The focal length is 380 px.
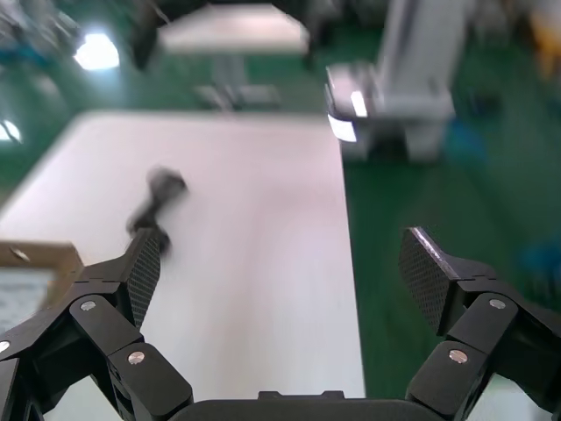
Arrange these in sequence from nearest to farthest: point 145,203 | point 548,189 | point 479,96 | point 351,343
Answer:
point 351,343 → point 145,203 → point 548,189 → point 479,96

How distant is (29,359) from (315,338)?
39.0cm

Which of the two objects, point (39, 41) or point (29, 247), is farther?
point (39, 41)

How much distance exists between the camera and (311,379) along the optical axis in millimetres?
413

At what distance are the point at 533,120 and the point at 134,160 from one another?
2235 millimetres

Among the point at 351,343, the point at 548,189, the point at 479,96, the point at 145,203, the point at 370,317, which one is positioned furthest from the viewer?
the point at 479,96

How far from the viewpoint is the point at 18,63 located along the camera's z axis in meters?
2.393

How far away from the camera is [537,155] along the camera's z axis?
6.377 feet

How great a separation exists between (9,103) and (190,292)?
2260mm

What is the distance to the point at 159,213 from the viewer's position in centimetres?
57.8

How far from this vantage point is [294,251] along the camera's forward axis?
532mm

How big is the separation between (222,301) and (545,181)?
6.117 feet

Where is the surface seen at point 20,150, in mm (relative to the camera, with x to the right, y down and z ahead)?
(-1287, -298, 1787)

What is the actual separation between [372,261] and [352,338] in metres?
1.089

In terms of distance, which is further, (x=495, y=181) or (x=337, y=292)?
(x=495, y=181)

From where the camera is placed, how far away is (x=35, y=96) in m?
2.130

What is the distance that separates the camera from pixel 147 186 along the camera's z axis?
620 mm

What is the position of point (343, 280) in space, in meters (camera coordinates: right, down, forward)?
(0.080, 0.091, 0.502)

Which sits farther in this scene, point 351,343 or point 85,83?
point 85,83

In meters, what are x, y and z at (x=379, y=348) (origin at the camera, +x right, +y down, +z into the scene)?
(0.322, 0.452, 1.264)

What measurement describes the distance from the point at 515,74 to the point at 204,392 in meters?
2.812

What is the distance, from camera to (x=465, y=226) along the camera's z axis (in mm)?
1624

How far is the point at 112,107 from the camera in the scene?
2.062 meters
